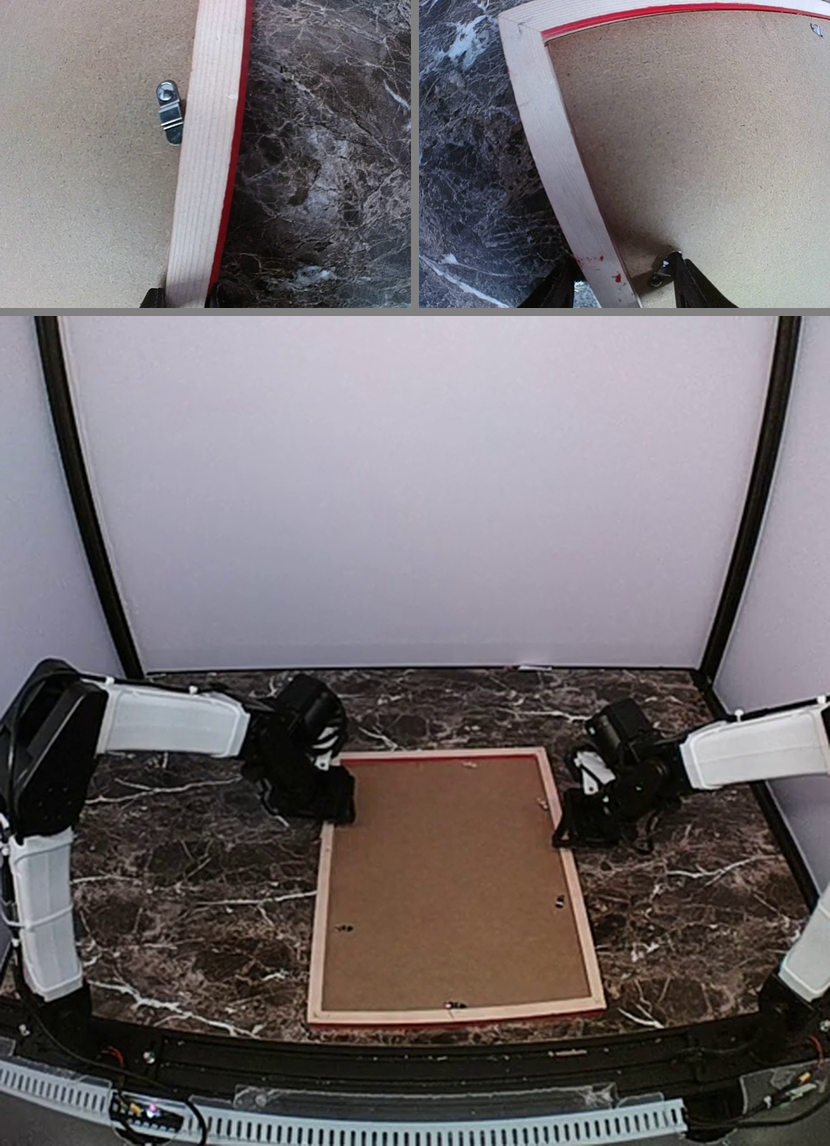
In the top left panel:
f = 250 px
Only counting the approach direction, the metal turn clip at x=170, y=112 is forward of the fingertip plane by 0.027 m.
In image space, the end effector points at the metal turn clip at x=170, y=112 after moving up.
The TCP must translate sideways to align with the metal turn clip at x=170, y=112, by 0.006 m left.
